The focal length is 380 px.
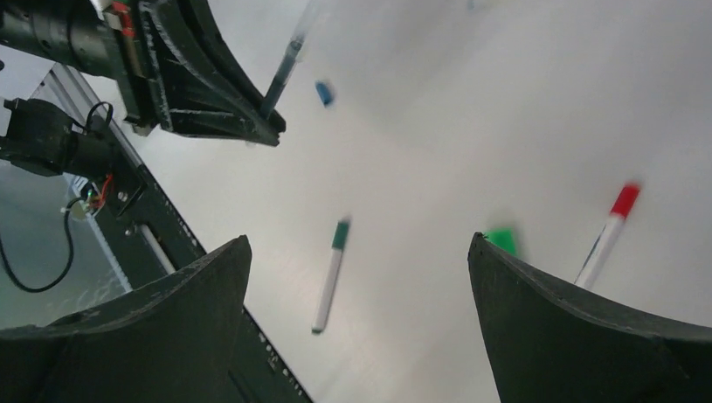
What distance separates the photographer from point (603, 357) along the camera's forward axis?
0.214 feet

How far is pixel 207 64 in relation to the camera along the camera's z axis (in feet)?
0.841

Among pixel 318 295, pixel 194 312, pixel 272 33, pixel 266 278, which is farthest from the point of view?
pixel 272 33

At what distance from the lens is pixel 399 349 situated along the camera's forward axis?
0.367 meters

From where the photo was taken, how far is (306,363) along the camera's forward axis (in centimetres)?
40.2

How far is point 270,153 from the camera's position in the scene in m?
0.484

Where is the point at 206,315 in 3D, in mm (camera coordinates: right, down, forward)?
(-42, 32, 106)

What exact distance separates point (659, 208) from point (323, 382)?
35.1cm

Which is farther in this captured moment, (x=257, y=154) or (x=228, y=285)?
(x=257, y=154)

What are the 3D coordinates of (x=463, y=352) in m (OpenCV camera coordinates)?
(0.099, 0.139, 0.343)

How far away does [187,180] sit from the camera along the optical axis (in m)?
0.532

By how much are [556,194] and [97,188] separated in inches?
25.48

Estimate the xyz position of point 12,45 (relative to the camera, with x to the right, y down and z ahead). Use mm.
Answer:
(-233, -106, 260)

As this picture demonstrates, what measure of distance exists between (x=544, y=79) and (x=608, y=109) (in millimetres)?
65

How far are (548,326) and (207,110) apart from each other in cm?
26.8

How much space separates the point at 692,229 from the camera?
0.295 metres

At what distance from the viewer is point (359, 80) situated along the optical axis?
455 mm

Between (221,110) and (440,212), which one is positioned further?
(440,212)

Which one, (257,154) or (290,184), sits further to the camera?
(257,154)

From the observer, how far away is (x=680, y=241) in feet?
0.973

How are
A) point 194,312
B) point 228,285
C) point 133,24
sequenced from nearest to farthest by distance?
point 194,312 < point 228,285 < point 133,24

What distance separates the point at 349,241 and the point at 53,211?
551mm

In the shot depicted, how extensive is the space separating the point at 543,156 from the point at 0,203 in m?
0.913
